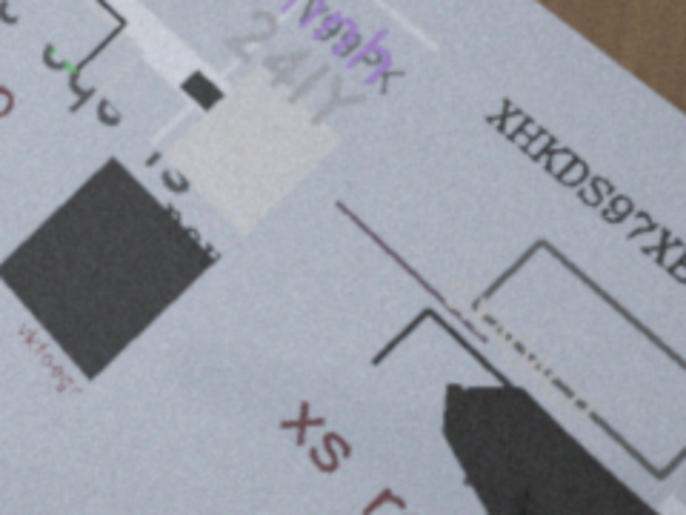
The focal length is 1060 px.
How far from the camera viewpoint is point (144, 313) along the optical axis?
0.485ft

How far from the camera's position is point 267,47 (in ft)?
0.510

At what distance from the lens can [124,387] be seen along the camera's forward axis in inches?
5.74

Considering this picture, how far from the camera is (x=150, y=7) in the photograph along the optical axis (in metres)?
0.158

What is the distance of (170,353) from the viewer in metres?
0.146

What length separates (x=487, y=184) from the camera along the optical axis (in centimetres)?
15.0

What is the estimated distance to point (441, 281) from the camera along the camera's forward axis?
0.147 meters

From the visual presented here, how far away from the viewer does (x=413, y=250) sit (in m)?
0.148

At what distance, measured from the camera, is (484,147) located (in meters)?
0.151
